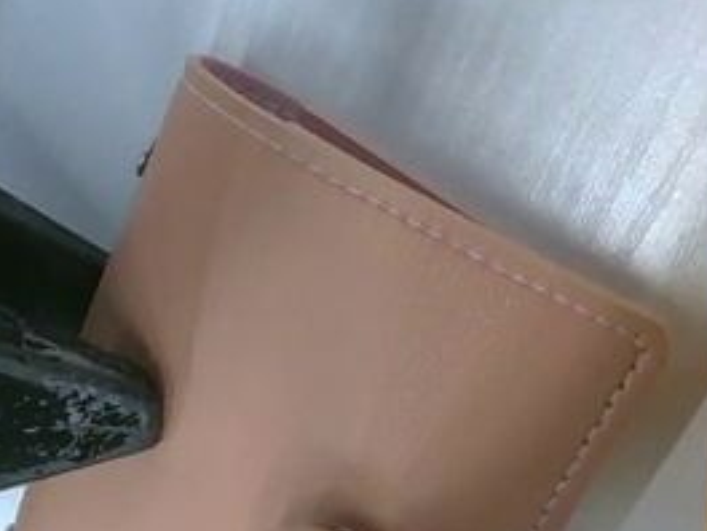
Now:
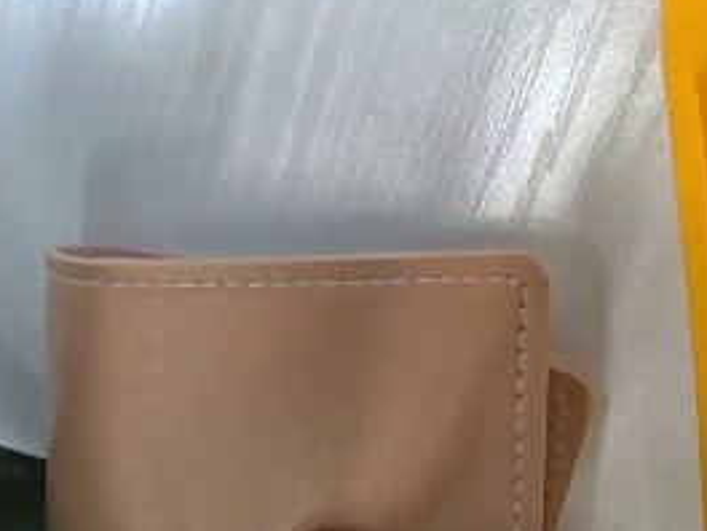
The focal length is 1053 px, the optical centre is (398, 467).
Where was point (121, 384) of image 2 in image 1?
[165, 226]
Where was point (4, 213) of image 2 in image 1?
[79, 68]
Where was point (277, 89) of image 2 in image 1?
out of view
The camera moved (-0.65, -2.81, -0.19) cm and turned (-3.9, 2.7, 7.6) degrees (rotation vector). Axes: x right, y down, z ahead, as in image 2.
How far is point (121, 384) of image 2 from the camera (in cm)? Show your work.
Match in image 1: (165, 226)
Lens distortion: small
Without the rotation = (165, 226) rotated by (3.9, -2.7, -7.6) degrees = (72, 183)
Parallax in y = 183 − 384 = -201 px
Pixels from centre = 183 − 467 = -284 px
Depth = (focal length × move down − pixels from centre × move ahead) ÷ parallax = (1053 × (-2.81) − (-284) × (-0.19)) ÷ (-201) = (-2958.93 − 53.96) ÷ (-201) = -3012.89 ÷ (-201) = 15.0 cm
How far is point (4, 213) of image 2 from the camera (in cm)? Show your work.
Match in image 1: (79, 68)
Lens distortion: small
Without the rotation = (79, 68) rotated by (3.9, -2.7, -7.6) degrees = (-43, 28)
Parallax in y = 28 − 213 = -185 px
Pixels from centre = 28 − 467 = -439 px
Depth = (focal length × move down − pixels from centre × move ahead) ÷ parallax = (1053 × (-2.81) − (-439) × (-0.19)) ÷ (-185) = (-2958.93 − 83.41) ÷ (-185) = -3042.34 ÷ (-185) = 16.4 cm
